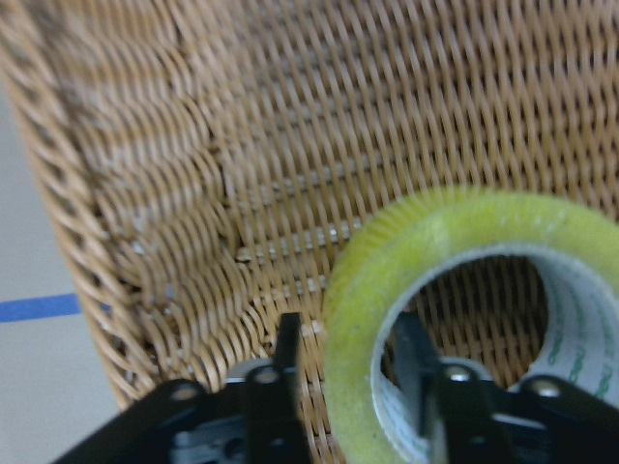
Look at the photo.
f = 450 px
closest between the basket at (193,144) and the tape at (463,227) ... tape
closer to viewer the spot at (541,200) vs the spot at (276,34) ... spot at (541,200)
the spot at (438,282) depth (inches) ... 7.5
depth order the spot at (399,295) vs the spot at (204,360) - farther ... spot at (204,360)
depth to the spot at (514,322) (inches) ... 7.7
